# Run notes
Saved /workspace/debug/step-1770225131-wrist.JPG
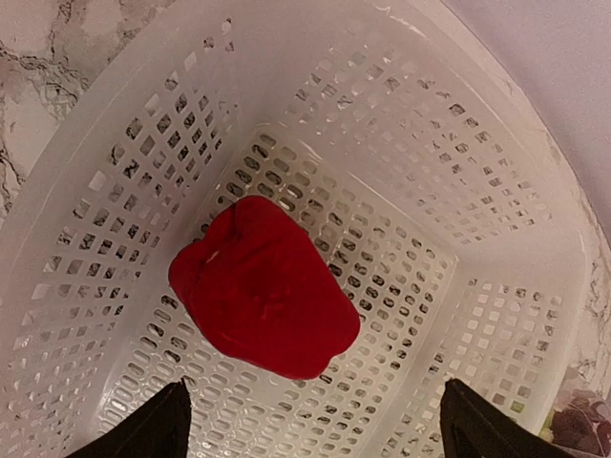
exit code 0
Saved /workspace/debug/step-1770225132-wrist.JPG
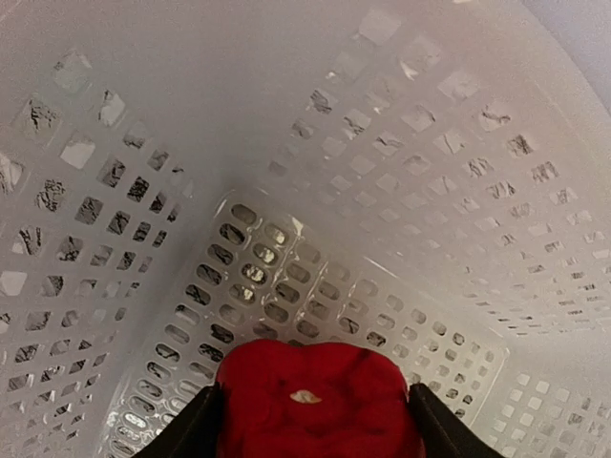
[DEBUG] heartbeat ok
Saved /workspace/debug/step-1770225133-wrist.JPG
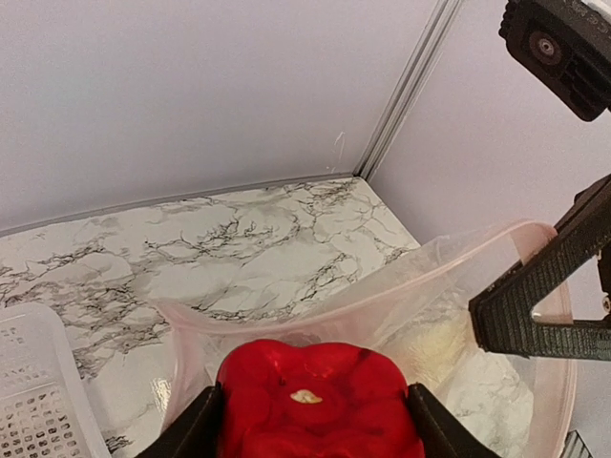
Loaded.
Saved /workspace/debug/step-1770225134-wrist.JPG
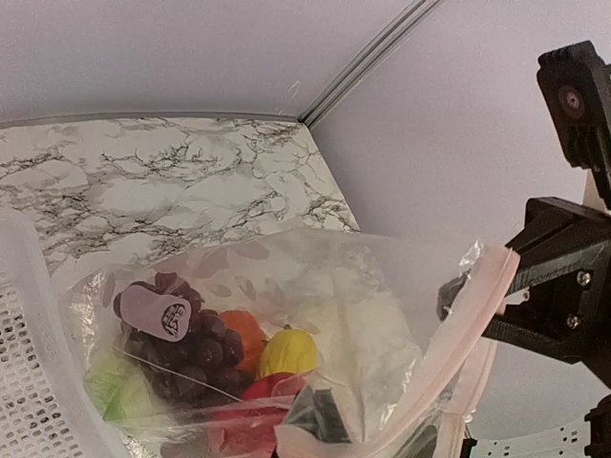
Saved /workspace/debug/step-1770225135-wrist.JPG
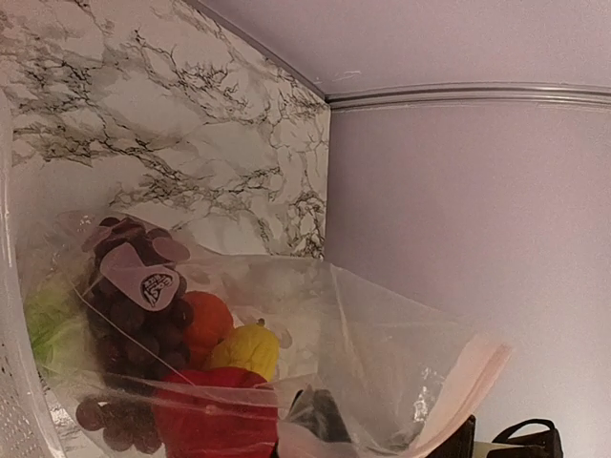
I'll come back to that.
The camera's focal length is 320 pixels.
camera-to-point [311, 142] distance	23.6 inches.
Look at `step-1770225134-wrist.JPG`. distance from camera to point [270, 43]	19.1 inches.
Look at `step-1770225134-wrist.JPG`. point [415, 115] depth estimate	23.2 inches.
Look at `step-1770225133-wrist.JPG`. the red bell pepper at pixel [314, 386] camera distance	3.3 inches.
